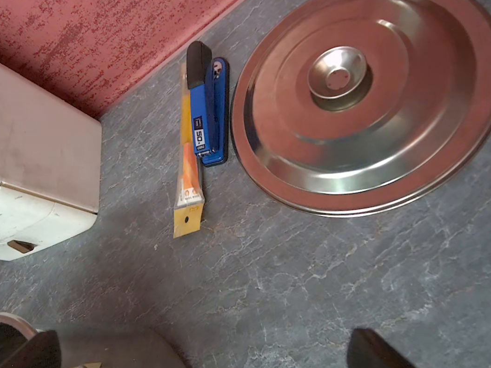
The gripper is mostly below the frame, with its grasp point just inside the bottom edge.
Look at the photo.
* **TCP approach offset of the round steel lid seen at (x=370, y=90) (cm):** 24.8
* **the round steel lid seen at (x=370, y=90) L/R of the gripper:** right
